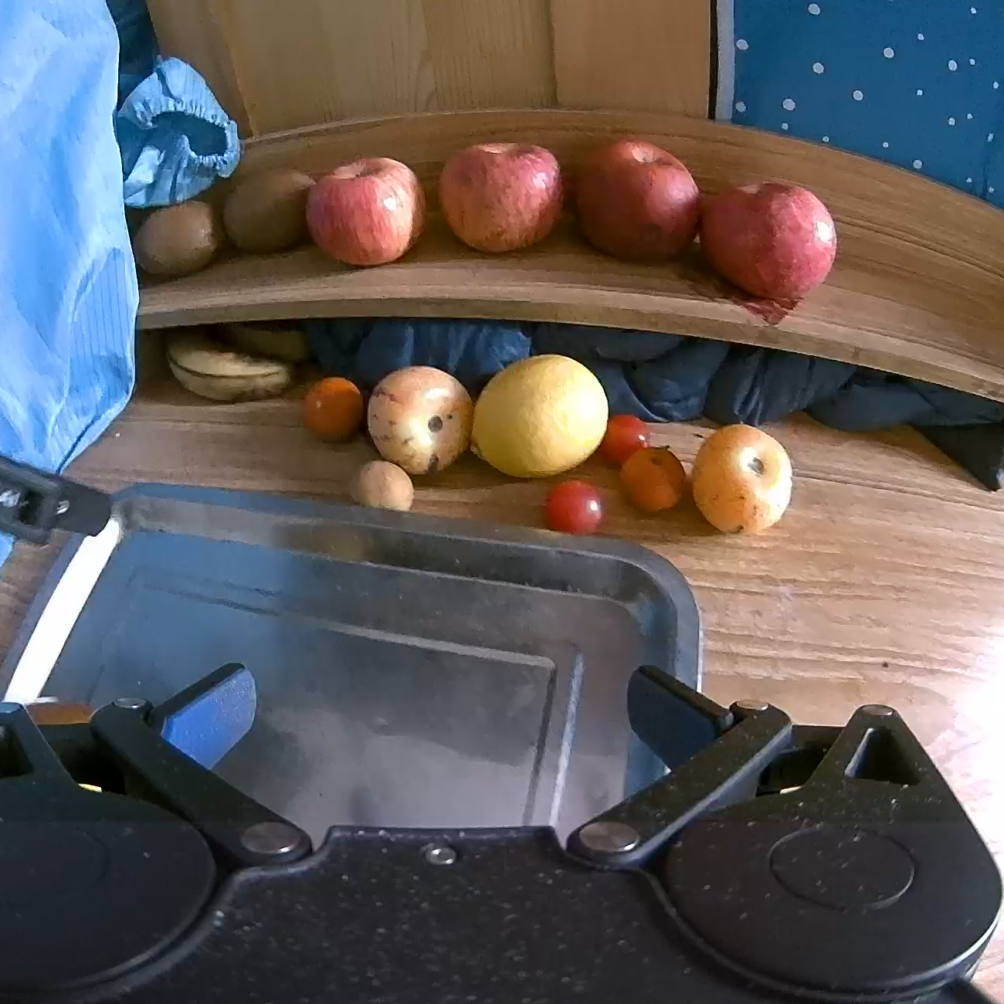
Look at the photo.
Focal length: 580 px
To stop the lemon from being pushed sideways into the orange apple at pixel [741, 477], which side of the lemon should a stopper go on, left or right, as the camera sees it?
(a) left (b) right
(b)
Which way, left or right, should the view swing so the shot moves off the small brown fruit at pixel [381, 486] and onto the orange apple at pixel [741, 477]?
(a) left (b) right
(b)
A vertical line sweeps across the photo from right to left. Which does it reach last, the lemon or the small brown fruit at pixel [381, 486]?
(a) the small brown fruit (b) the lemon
(a)
